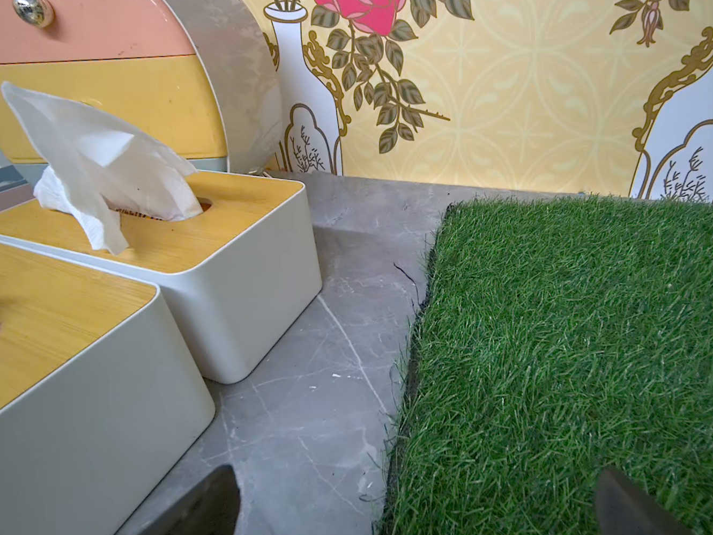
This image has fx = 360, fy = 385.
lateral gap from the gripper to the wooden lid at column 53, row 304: Left: 18.8 cm.
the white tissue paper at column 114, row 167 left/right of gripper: Left.
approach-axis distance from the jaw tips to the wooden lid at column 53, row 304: 9.9 cm.
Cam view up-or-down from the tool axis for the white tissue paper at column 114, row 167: Up.
